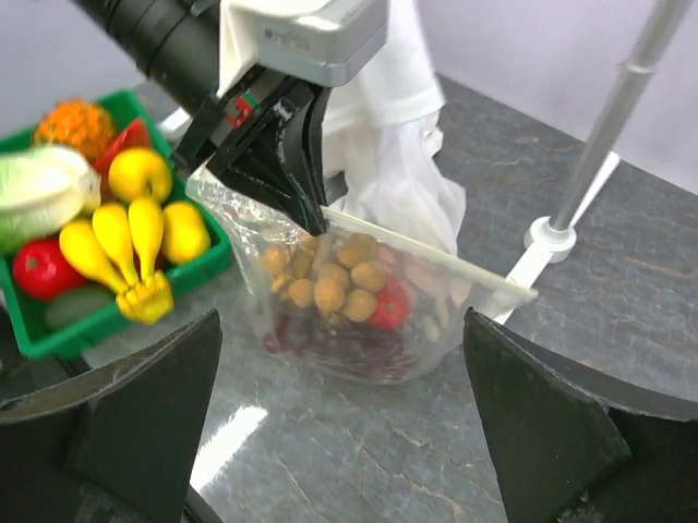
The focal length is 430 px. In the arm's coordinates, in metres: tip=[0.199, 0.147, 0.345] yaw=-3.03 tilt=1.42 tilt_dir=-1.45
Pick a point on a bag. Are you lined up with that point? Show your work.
Bag: at (360, 302)
Spot straight below the gripper: (354, 456)
Gap right in the picture ≈ 0.008 m
Gap up in the picture ≈ 0.087 m
Picture right, in the arm's axes = (cos(yaw), sin(yaw)) = (cos(-3.03), sin(-3.03)) = (-0.994, -0.111)
Picture up, in the arm's axes = (-sin(yaw), cos(yaw)) = (0.111, -0.994)
Move = gap right × picture right + gap up × picture up = 0.008 × (-0.994, -0.111) + 0.087 × (0.111, -0.994) = (0.002, -0.087) m
New position = tip + move = (0.199, 0.147) + (0.002, -0.087) = (0.201, 0.060) m
Length of the move = √(0.002² + (-0.087)²) = 0.087 m
Lined up (within 0.02 m)? 0.087 ≥ 0.02, so no
